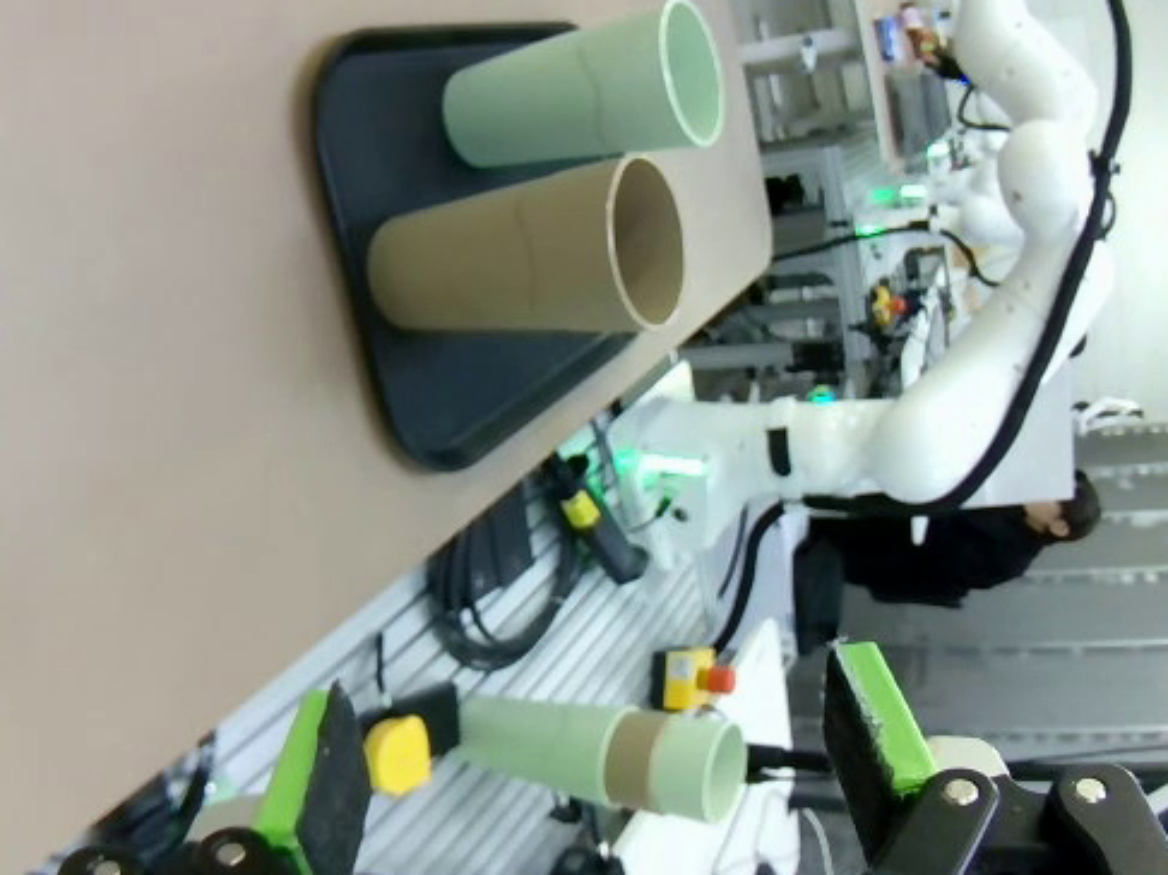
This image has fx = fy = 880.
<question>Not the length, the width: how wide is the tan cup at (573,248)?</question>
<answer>0.072m</answer>
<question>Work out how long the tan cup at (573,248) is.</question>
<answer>0.166m</answer>
